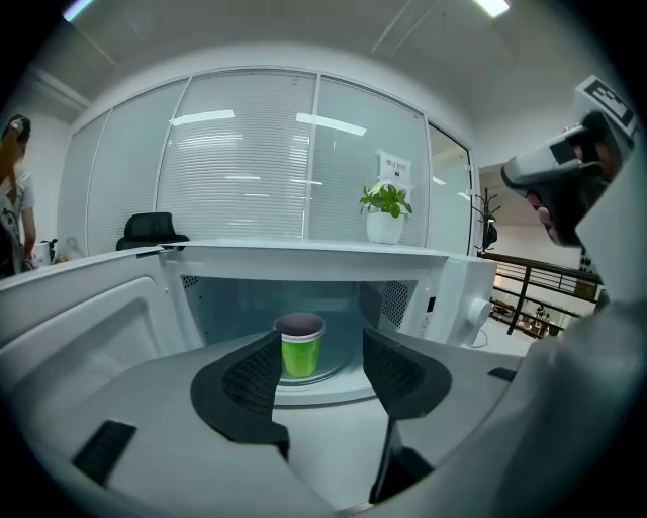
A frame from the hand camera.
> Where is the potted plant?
The potted plant is on top of the white microwave.
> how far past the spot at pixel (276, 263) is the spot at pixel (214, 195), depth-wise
~69.6 centimeters
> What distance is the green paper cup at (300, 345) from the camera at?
~19.2 centimeters
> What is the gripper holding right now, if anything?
Nothing
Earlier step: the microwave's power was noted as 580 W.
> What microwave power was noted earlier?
580 W
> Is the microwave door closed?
No, it is open.
